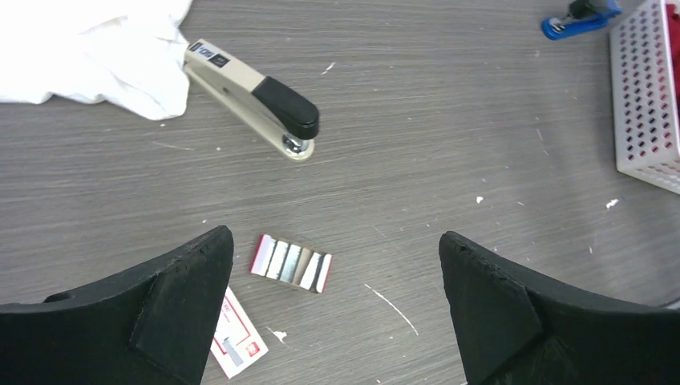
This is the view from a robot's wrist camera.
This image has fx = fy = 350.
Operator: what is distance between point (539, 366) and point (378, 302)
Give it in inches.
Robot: Looks like 11.4in.
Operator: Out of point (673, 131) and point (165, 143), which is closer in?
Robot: Point (165, 143), by the look of it.
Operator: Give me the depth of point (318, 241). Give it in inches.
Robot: It's roughly 13.8in from the lens.
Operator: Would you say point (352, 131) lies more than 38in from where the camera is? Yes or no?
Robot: No
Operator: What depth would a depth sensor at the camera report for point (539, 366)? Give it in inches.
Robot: 2.9in, roughly.
